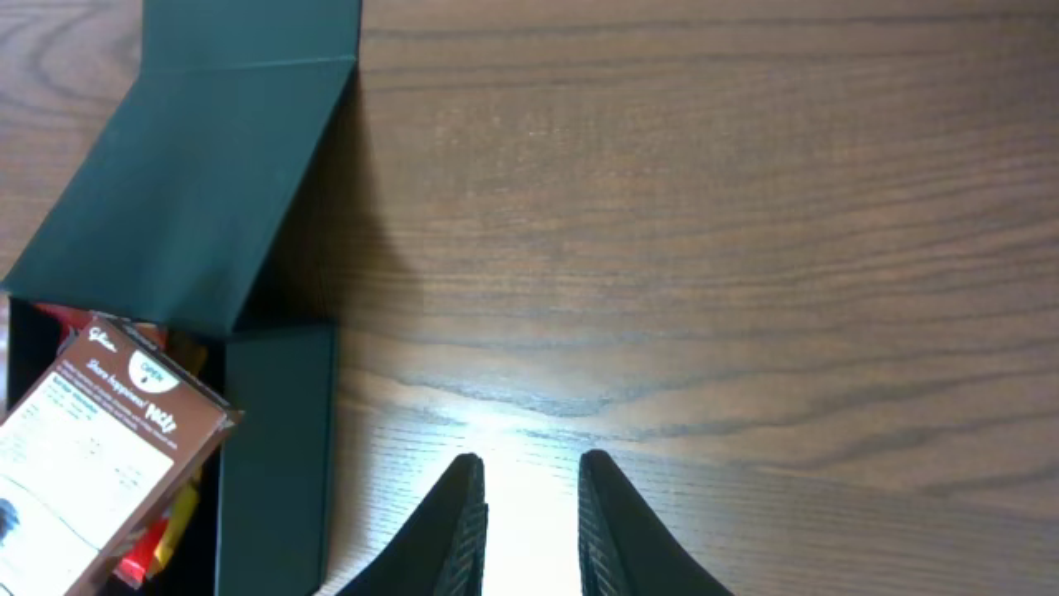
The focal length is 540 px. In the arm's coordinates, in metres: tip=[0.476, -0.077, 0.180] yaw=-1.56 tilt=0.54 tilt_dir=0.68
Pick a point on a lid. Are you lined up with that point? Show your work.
Lid: at (149, 247)
Where the gripper would land: (656, 360)
Gap right in the image ≈ -0.280 m
Gap up in the image ≈ 0.058 m
Image right, in the arm's axes = (cos(yaw), sin(yaw)) = (cos(-1.56), sin(-1.56)) = (0.011, -1.000)
Image up, in the arm's axes = (-sin(yaw), cos(yaw)) = (1.000, 0.011)
Move = gap right * image right + gap up * image up = -0.280 * (0.011, -1.000) + 0.058 * (1.000, 0.011) = (0.055, 0.281) m
Goal = tip + move = (0.476, -0.077) + (0.055, 0.281) = (0.531, 0.204) m
Distance to move = sqrt(0.055^2 + 0.281^2) = 0.286 m
Lined up (within 0.02 m)? 0.286 >= 0.02, so no
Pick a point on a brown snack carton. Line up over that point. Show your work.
Brown snack carton: at (116, 427)
Where the gripper would land: (656, 360)
Gap right in the image ≈ -0.219 m
Gap up in the image ≈ -0.028 m
Image right, in the arm's axes = (cos(yaw), sin(yaw)) = (cos(-1.56), sin(-1.56)) = (0.011, -1.000)
Image up, in the arm's axes = (-sin(yaw), cos(yaw)) = (1.000, 0.011)
Move = gap right * image right + gap up * image up = -0.219 * (0.011, -1.000) + (-0.028) * (1.000, 0.011) = (-0.030, 0.219) m
Goal = tip + move = (0.476, -0.077) + (-0.030, 0.219) = (0.446, 0.142) m
Distance to move = sqrt((-0.030)^2 + 0.219^2) = 0.221 m
Lined up before the move (within 0.02 m)? 0.221 >= 0.02, so no
